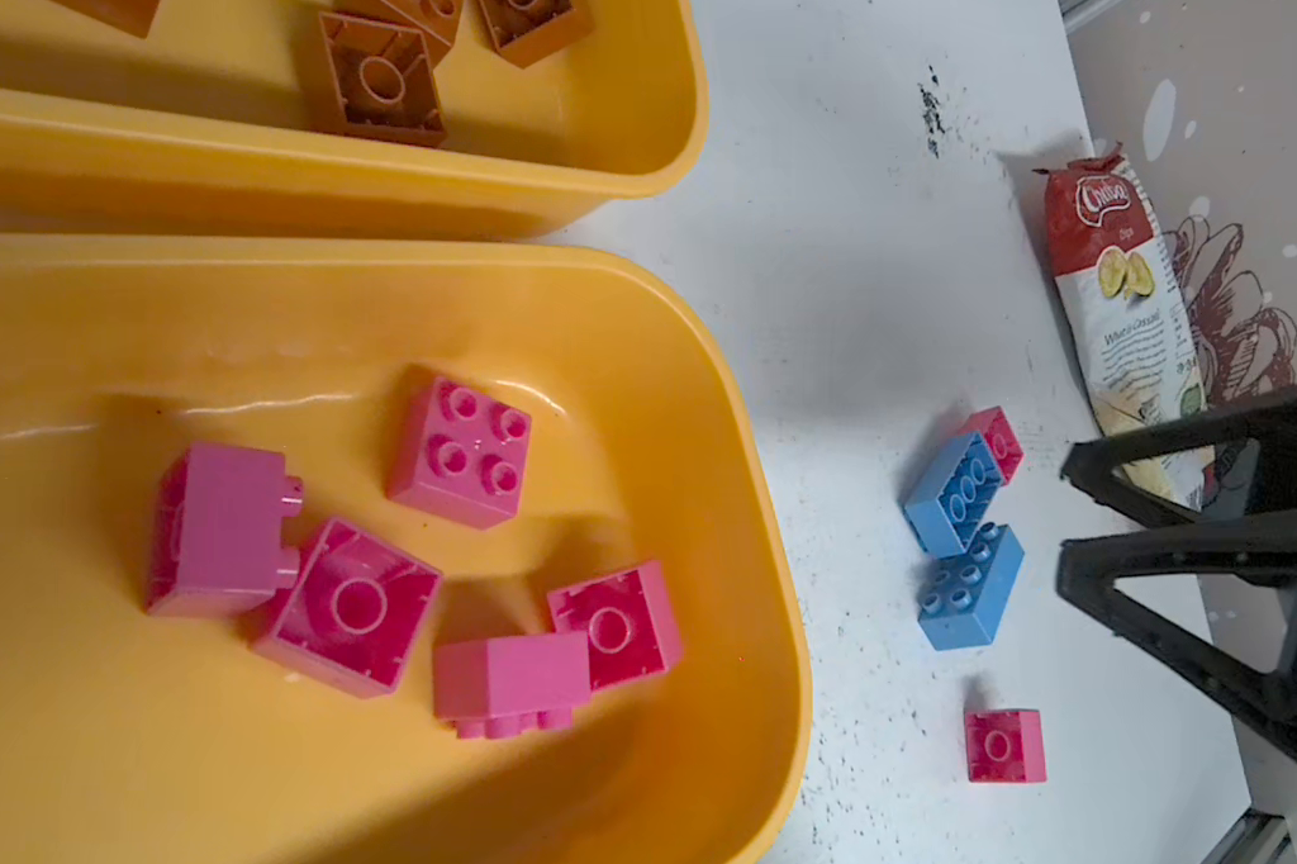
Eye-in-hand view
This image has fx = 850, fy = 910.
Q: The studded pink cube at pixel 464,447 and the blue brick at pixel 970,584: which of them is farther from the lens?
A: the blue brick
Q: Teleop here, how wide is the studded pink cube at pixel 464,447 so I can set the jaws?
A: roughly 3.4cm
